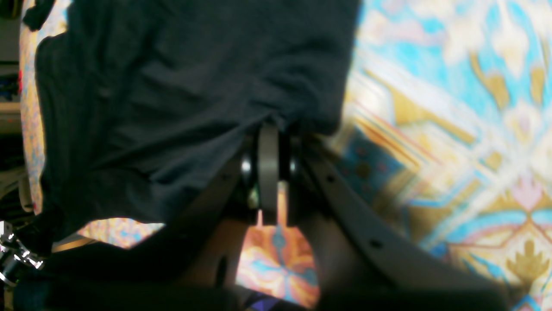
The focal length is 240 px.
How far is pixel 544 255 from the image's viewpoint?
0.297 ft

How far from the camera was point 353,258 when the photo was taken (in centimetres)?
5.9

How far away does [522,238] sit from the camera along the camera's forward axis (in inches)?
3.69

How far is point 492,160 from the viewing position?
97 millimetres

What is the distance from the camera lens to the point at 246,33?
0.495ft

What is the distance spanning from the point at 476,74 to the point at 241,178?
105 mm

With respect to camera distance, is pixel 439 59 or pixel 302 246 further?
pixel 302 246

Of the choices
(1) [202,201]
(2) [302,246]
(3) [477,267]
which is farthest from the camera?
(2) [302,246]

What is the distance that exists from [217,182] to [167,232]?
0.03 meters

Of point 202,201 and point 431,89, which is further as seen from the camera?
point 431,89

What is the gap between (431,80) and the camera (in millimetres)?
106

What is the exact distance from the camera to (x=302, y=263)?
15.5 cm

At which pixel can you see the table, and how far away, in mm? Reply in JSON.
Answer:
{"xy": [453, 108], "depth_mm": 102}

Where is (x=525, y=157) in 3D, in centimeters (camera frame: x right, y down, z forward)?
(9.8, 0.1, 9.1)

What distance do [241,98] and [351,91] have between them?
0.07m

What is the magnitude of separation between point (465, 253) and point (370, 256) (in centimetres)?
8.5

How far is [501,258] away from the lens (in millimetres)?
98

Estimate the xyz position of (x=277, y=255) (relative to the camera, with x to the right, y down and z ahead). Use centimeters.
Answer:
(0.1, 7.0, 16.6)
